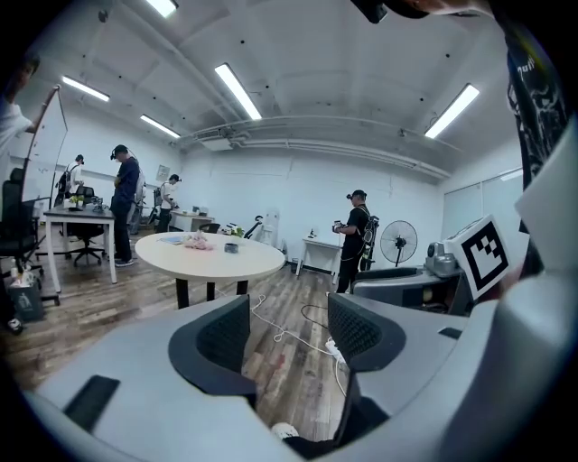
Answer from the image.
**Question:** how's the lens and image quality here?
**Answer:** Wide fisheye with dark corners, a bit soft.

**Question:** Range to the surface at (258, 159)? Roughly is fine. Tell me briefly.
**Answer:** Maybe 3.6 metres.

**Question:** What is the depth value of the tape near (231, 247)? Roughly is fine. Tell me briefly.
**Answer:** 0.8 metres, roughly.

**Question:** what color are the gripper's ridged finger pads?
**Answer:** The ridged finger pads are black.

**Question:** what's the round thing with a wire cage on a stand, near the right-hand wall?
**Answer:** It's a pedestal fan.

